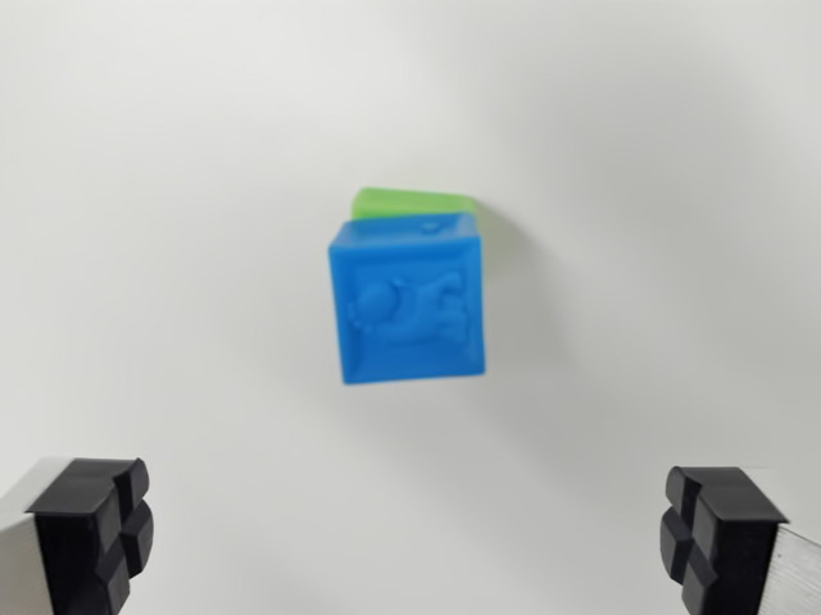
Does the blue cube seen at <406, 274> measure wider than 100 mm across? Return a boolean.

False

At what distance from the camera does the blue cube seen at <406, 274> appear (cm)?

23.1 cm.

